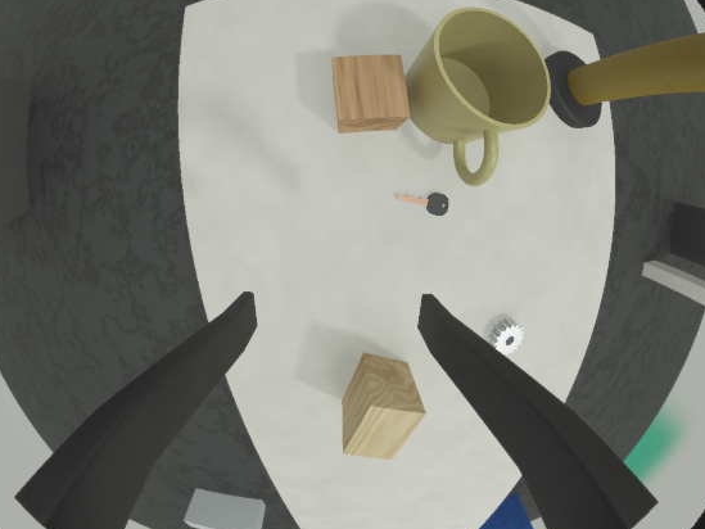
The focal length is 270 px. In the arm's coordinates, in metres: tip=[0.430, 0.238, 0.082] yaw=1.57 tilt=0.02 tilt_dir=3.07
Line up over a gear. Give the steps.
Gear: at (502, 333)
Going straight down, the gripper lands at: (338, 253)
Error right in the image ~ 0.172 m
Error up in the image ~ -0.079 m
Image right, in the arm's axes = (cos(yaw), sin(yaw)) = (cos(1.57), sin(1.57)) = (0.001, 1.000)
Image up, in the arm's axes = (-sin(yaw), cos(yaw)) = (-1.000, 0.001)
Move = error right * image right + error up * image up = 0.172 * (0.001, 1.000) + (-0.079) * (-1.000, 0.001) = (0.079, 0.172) m
Target = tip + move = (0.430, 0.238) + (0.079, 0.172) = (0.509, 0.410) m
Distance to move = sqrt(0.079**2 + 0.172**2) = 0.189 m
Lined up already (within 0.02 m)? 0.189 >= 0.02, so no
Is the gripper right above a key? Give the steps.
Key: at (430, 203)
Going straight down, the gripper lands at: (338, 253)
Error right in the image ~ 0.079 m
Error up in the image ~ 0.046 m
Image right, in the arm's axes = (cos(yaw), sin(yaw)) = (cos(1.57), sin(1.57)) = (0.001, 1.000)
Image up, in the arm's axes = (-sin(yaw), cos(yaw)) = (-1.000, 0.001)
Move = error right * image right + error up * image up = 0.079 * (0.001, 1.000) + 0.046 * (-1.000, 0.001) = (-0.046, 0.079) m
Target = tip + move = (0.430, 0.238) + (-0.046, 0.079) = (0.384, 0.317) m
Distance to move = sqrt((-0.046)**2 + 0.079**2) = 0.091 m
Lined up (within 0.02 m)? 0.091 >= 0.02, so no
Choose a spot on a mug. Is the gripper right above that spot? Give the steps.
Mug: at (483, 78)
Going straight down, the gripper lands at: (338, 253)
Error right in the image ~ 0.129 m
Error up in the image ~ 0.167 m
Image right, in the arm's axes = (cos(yaw), sin(yaw)) = (cos(1.57), sin(1.57)) = (0.001, 1.000)
Image up, in the arm's axes = (-sin(yaw), cos(yaw)) = (-1.000, 0.001)
Move = error right * image right + error up * image up = 0.129 * (0.001, 1.000) + 0.167 * (-1.000, 0.001) = (-0.167, 0.129) m
Target = tip + move = (0.430, 0.238) + (-0.167, 0.129) = (0.263, 0.367) m
Distance to move = sqrt((-0.167)**2 + 0.129**2) = 0.211 m
Lined up (within 0.02 m)? 0.211 >= 0.02, so no
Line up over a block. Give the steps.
Block: at (380, 407)
Going straight down, the gripper lands at: (338, 253)
Error right in the image ~ 0.035 m
Error up in the image ~ -0.105 m
Image right, in the arm's axes = (cos(yaw), sin(yaw)) = (cos(1.57), sin(1.57)) = (0.001, 1.000)
Image up, in the arm's axes = (-sin(yaw), cos(yaw)) = (-1.000, 0.001)
Move = error right * image right + error up * image up = 0.035 * (0.001, 1.000) + (-0.105) * (-1.000, 0.001) = (0.105, 0.035) m
Target = tip + move = (0.430, 0.238) + (0.105, 0.035) = (0.535, 0.273) m
Distance to move = sqrt(0.105**2 + 0.035**2) = 0.111 m
Lined up already (within 0.02 m)? 0.111 >= 0.02, so no
